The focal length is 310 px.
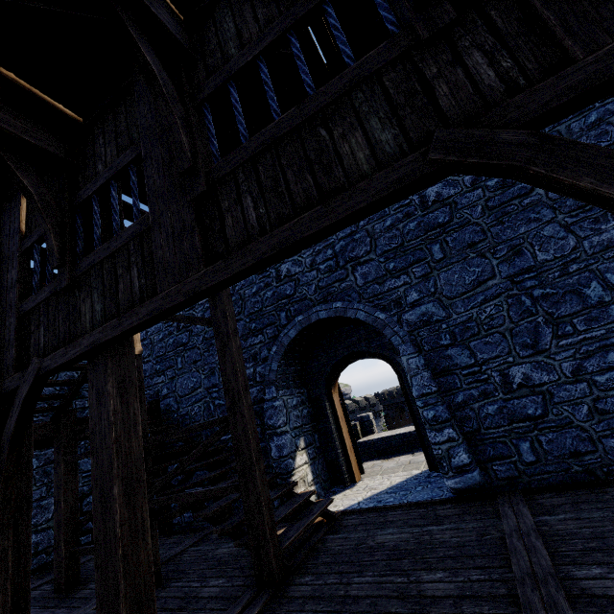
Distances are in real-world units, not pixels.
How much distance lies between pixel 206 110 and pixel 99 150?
171 cm

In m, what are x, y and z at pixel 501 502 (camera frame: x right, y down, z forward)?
(2.79, 2.80, 4.41)

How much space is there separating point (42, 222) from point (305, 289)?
15.2 feet

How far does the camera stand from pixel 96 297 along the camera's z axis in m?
3.12

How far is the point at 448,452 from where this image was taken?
4.96 metres

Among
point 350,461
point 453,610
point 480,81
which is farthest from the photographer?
point 350,461

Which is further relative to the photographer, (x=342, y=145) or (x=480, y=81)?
(x=342, y=145)

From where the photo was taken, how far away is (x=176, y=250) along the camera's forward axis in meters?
2.61

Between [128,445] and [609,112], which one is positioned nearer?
[128,445]

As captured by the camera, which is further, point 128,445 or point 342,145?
point 128,445

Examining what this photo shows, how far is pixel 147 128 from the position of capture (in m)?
3.12

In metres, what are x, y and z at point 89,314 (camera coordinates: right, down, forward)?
(-2.21, 0.07, 3.13)

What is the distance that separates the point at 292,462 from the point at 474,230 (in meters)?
5.73

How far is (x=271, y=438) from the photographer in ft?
21.2

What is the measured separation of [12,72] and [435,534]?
7.34 m

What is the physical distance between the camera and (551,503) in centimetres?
409

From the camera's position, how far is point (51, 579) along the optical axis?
21.1 feet

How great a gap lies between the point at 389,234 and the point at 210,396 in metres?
5.77

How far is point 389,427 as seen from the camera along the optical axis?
58.4m

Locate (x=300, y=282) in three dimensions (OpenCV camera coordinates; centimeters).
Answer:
(-14, -56, 707)

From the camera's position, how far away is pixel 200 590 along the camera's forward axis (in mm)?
4309

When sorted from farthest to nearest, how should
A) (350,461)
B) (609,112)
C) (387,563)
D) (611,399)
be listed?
(350,461), (609,112), (611,399), (387,563)

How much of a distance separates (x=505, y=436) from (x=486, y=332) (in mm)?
1647
